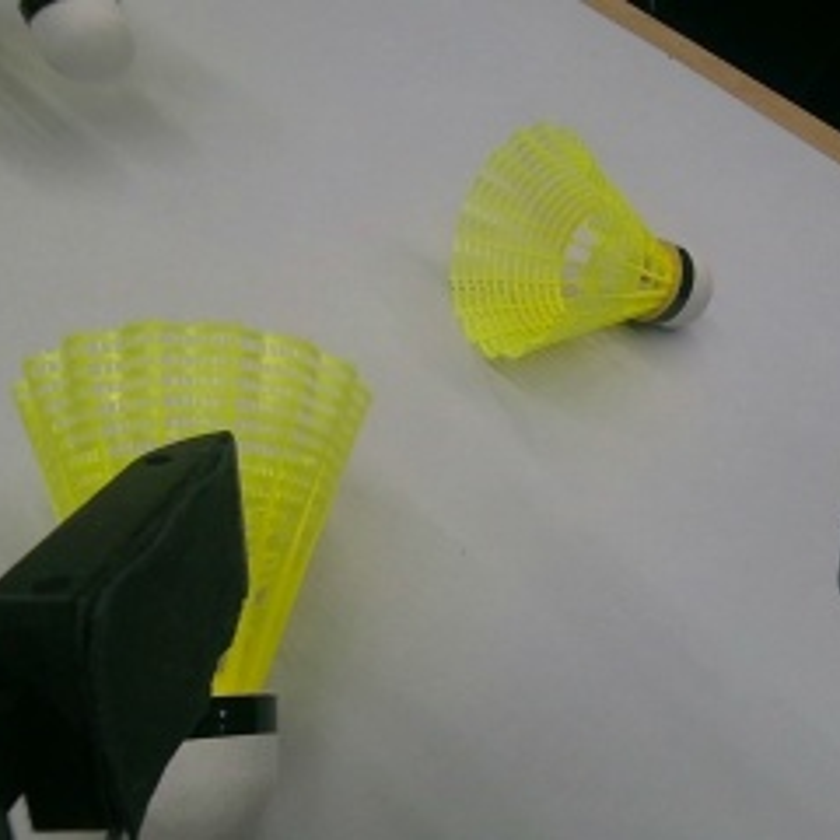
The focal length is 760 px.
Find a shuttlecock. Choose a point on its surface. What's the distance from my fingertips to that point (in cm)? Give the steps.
Where the fingertips would meet: pixel (538, 464), depth ≈ 11.2 cm
Shuttlecock: pixel (565, 271), depth ≈ 24.8 cm
Forward = object depth − fingertip depth = 24.8 − 11.2 = 13.6 cm
Right of the fingertips ≈ 2.0 cm
Down from the fingertips ≈ -5.5 cm
Straight-line distance = √(forward² + right² + down²) = √(13.6² + 2.0² + (-5.5)²) = 14.8 cm
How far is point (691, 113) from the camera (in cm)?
37.7
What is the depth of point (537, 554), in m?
0.184
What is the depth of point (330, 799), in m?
0.138
